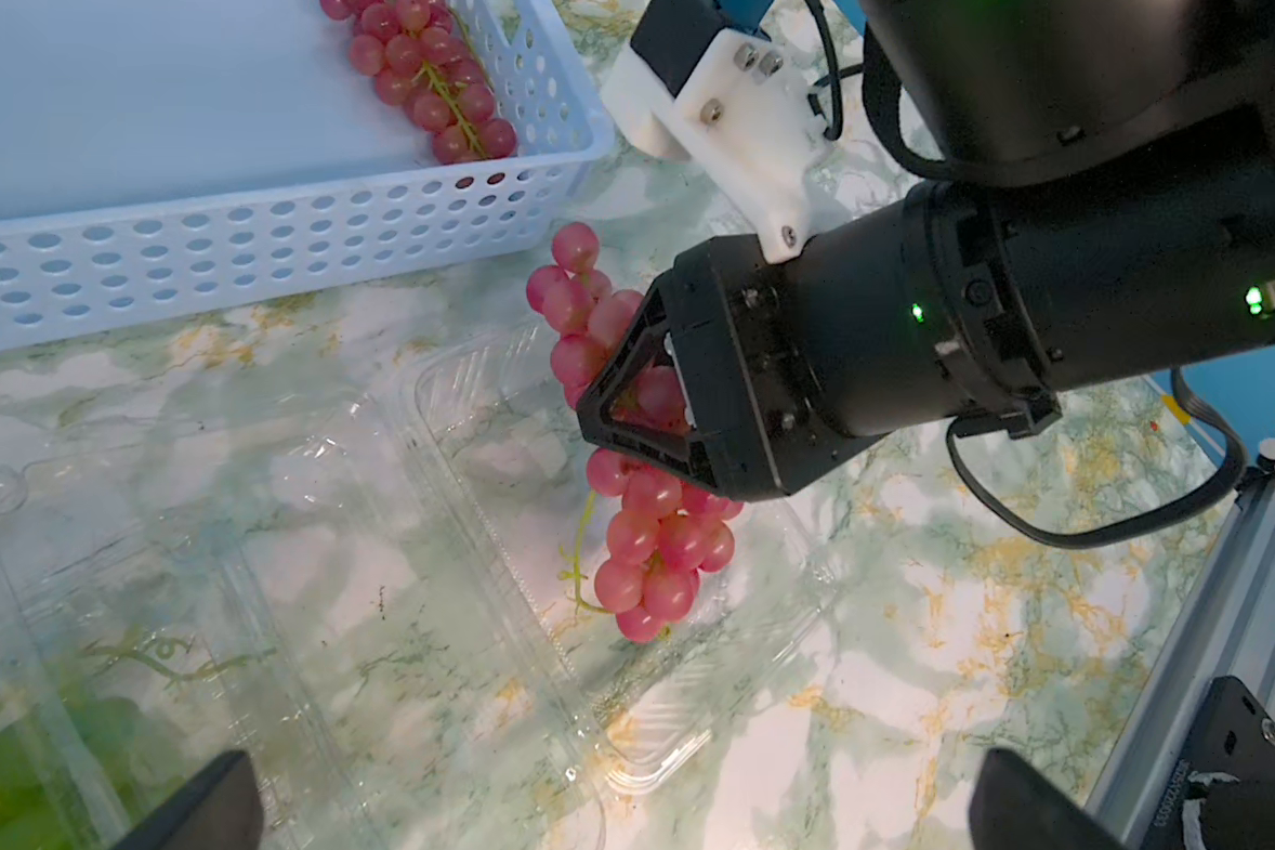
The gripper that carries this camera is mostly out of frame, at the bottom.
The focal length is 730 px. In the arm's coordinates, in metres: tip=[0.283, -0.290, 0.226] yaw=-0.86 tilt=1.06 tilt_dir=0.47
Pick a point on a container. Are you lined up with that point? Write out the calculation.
Container: at (498, 435)
Where the gripper would land if it went straight down: (381, 823)
Offset right in the image ≈ 0.031 m
Offset up in the image ≈ 0.148 m
Image right, in the arm's axes = (cos(yaw), sin(yaw)) = (cos(-0.86), sin(-0.86)) = (0.652, -0.758)
Image up, in the arm's axes = (-sin(yaw), cos(yaw)) = (0.758, 0.652)
Move = offset right × image right + offset up × image up = 0.031 × (0.652, -0.758) + 0.148 × (0.758, 0.652) = (0.132, 0.073) m
Goal = tip + move = (0.283, -0.290) + (0.132, 0.073) = (0.415, -0.217) m
Distance to move = √(0.132² + 0.073²) = 0.151 m
Lined up (within 0.02 m)? 0.151 ≥ 0.02, so no
